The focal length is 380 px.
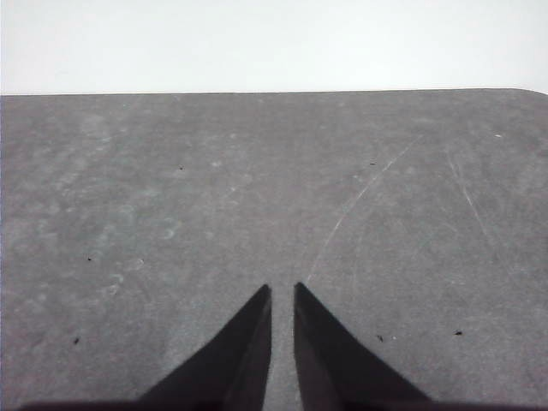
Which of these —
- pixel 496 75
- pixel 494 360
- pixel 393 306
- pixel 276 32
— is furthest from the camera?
pixel 496 75

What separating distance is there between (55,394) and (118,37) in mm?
571

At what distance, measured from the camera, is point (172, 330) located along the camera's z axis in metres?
0.258

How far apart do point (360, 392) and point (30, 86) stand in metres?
0.779

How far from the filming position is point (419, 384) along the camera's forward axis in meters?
0.227

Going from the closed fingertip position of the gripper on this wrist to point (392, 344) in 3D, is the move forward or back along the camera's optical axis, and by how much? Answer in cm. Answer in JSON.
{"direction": "forward", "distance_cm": 12.7}

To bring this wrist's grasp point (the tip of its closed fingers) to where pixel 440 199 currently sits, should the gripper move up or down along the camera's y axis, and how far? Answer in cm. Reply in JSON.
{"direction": "up", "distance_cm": 3.5}

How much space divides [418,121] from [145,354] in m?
0.502

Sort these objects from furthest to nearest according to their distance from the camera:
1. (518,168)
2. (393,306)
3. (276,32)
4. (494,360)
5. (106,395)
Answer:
(276,32) → (518,168) → (393,306) → (494,360) → (106,395)

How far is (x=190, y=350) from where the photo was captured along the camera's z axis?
9.67 inches

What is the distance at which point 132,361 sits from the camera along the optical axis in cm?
23.8

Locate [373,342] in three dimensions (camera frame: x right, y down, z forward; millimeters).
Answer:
(60, 90, 252)

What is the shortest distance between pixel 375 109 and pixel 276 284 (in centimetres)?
43.0

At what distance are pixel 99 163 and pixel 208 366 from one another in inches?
17.50

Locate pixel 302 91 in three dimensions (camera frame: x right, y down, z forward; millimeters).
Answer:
(39, -202, 689)

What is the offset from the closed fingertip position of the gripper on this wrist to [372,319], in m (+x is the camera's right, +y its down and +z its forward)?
(0.062, 0.050, 0.144)

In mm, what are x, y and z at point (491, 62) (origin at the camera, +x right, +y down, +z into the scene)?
(367, -248, 674)

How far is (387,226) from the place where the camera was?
0.358m

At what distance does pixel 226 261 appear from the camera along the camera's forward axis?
31.7 centimetres

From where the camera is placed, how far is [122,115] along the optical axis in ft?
1.956

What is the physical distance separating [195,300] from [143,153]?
268mm

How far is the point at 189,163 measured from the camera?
0.465 m

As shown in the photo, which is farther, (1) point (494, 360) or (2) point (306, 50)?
(2) point (306, 50)

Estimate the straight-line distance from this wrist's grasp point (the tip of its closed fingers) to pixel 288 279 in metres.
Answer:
0.179

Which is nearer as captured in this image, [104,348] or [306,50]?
[104,348]

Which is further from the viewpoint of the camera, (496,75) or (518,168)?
(496,75)

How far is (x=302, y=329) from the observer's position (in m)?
0.097
